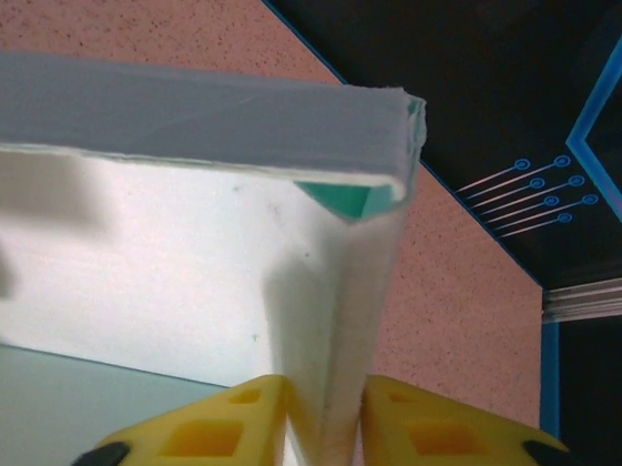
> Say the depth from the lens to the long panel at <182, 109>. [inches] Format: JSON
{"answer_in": 2.6}
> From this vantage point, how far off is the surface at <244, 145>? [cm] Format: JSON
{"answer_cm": 6.0}
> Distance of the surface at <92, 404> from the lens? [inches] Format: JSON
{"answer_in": 6.8}
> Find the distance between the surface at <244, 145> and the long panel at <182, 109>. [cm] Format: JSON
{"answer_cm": 1.4}
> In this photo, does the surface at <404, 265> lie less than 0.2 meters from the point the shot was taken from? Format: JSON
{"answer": false}
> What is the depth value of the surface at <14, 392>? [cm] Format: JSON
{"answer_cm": 17.2}
